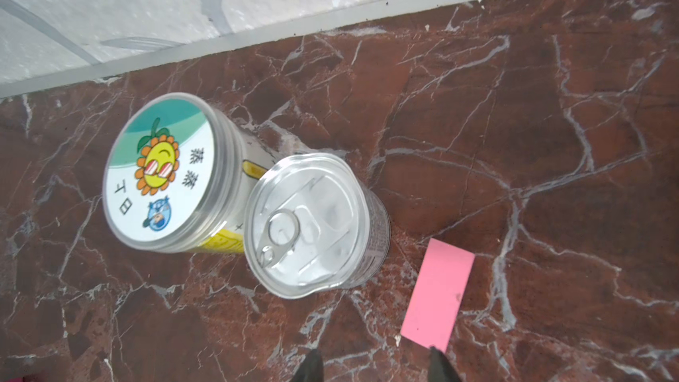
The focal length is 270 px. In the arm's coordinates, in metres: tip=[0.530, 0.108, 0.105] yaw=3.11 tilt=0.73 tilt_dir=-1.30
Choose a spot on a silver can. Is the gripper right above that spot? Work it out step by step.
Silver can: pixel (308, 222)
Going straight down, the gripper lands at: (407, 321)
Offset right in the image ≈ -0.046 m
Offset up in the image ≈ 0.053 m
Image right, in the arm's axes = (cos(yaw), sin(yaw)) = (cos(3.11), sin(3.11)) = (-1.000, 0.032)
Image up, in the arm's axes = (-sin(yaw), cos(yaw)) = (-0.032, -1.000)
Move = offset right * image right + offset up * image up = -0.046 * (-1.000, 0.032) + 0.053 * (-0.032, -1.000) = (0.044, -0.054) m
New position = tip + move = (0.530, 0.108) + (0.044, -0.054) = (0.574, 0.054) m
Distance to move = sqrt(0.044^2 + (-0.054)^2) = 0.070 m
Lined up (within 0.02 m)? 0.070 >= 0.02, so no
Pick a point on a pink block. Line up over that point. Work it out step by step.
Pink block: pixel (437, 293)
Going straight down, the gripper lands at: (407, 321)
Offset right in the image ≈ 0.018 m
Offset up in the image ≈ 0.017 m
Image right, in the arm's axes = (cos(yaw), sin(yaw)) = (cos(3.11), sin(3.11)) = (-1.000, 0.032)
Image up, in the arm's axes = (-sin(yaw), cos(yaw)) = (-0.032, -1.000)
Move = offset right * image right + offset up * image up = 0.018 * (-1.000, 0.032) + 0.017 * (-0.032, -1.000) = (-0.019, -0.016) m
New position = tip + move = (0.530, 0.108) + (-0.019, -0.016) = (0.511, 0.092) m
Distance to move = sqrt((-0.019)^2 + (-0.016)^2) = 0.025 m
Lined up already (within 0.02 m)? 0.025 >= 0.02, so no
